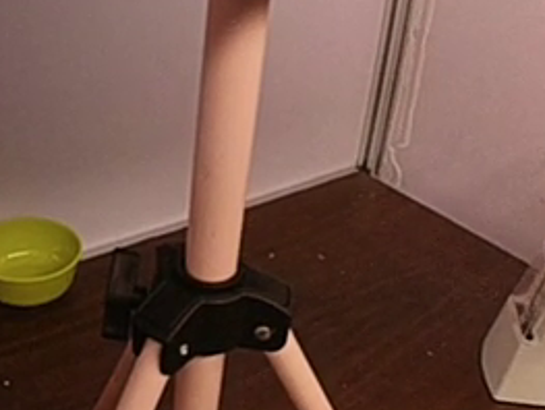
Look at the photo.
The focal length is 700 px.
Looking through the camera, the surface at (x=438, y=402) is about 617 mm away.
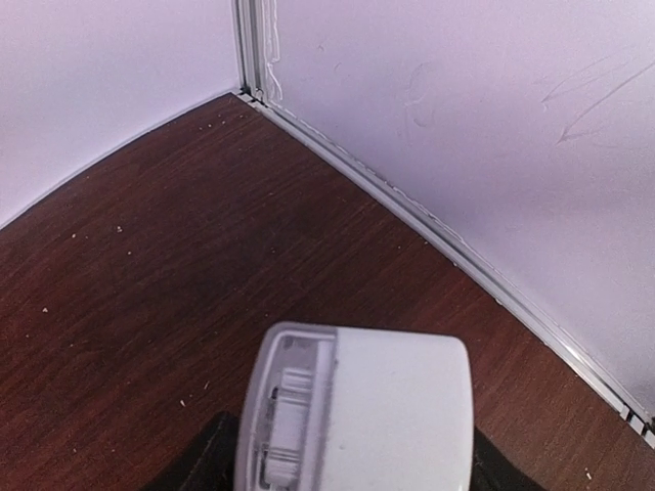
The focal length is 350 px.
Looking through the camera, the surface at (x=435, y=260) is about 307 mm away.
